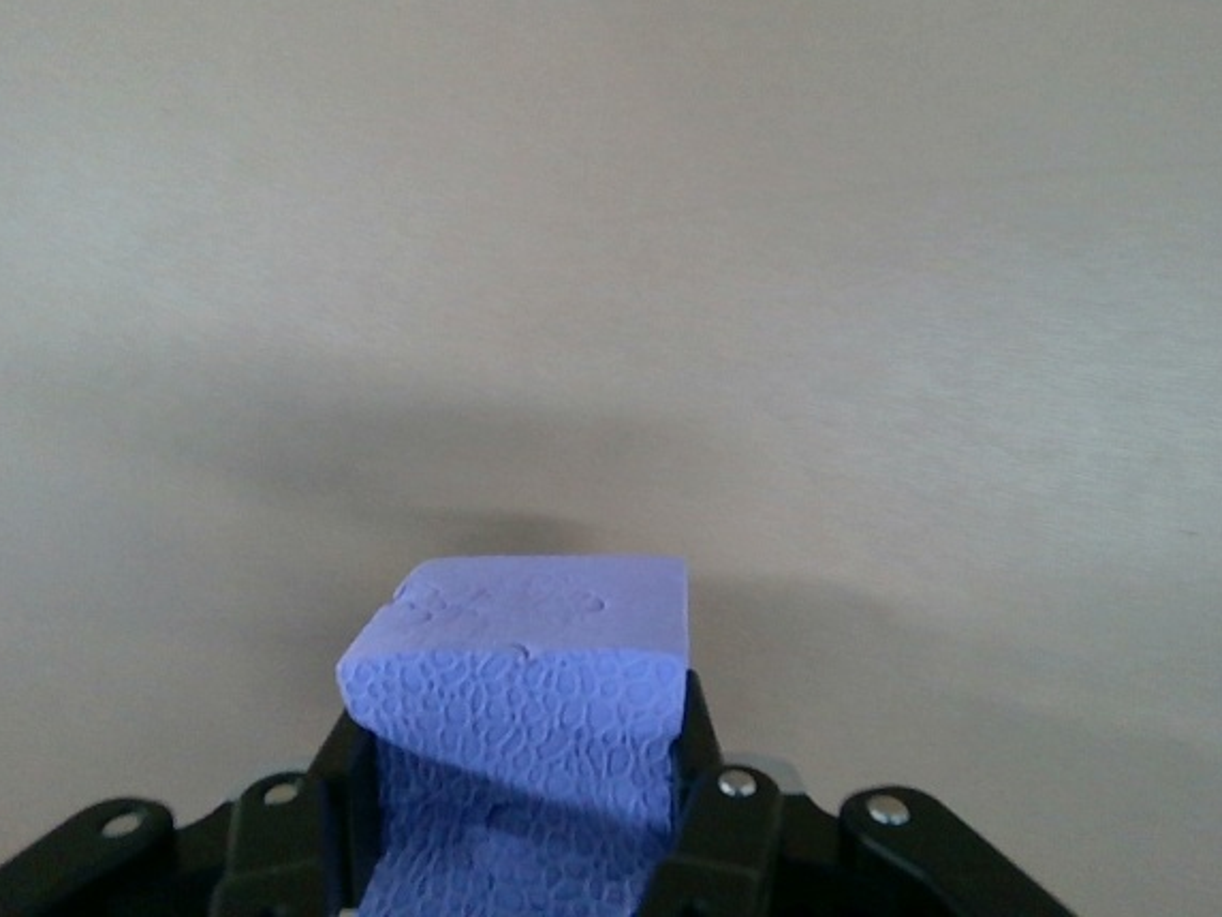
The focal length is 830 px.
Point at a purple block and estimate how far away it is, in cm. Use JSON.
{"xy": [518, 682], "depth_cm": 12.9}
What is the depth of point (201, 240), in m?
0.279
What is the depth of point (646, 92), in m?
0.255
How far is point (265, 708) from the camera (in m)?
0.274
